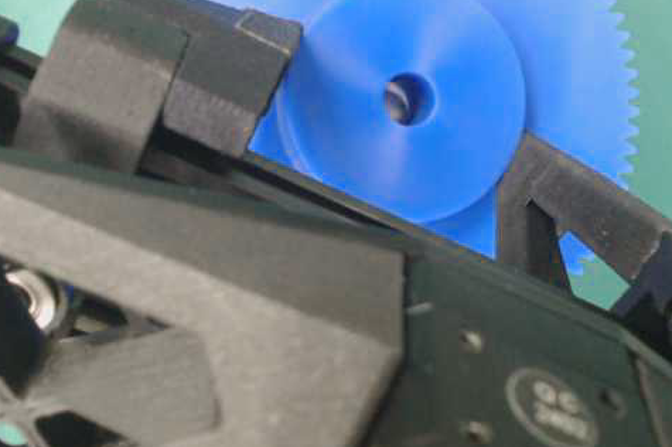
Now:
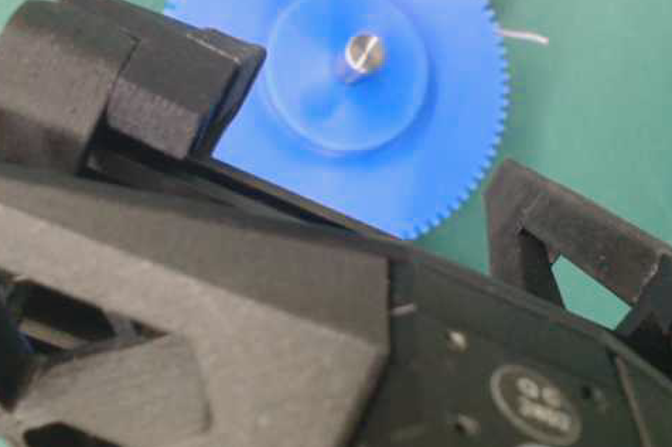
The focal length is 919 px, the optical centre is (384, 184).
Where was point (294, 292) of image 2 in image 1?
moved
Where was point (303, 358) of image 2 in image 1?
moved
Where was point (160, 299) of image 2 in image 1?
moved
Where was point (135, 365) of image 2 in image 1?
moved
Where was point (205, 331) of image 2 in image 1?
moved
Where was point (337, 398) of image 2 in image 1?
moved
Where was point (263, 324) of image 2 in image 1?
moved
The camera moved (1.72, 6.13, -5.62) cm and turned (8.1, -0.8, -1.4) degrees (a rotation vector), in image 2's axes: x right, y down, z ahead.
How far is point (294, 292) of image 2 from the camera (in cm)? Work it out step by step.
Match in image 1: it moved, so can't triangulate
Estimated depth ≈ 9.5 cm
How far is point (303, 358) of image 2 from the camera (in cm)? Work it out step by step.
Match in image 1: it moved, so can't triangulate
Estimated depth ≈ 9.1 cm
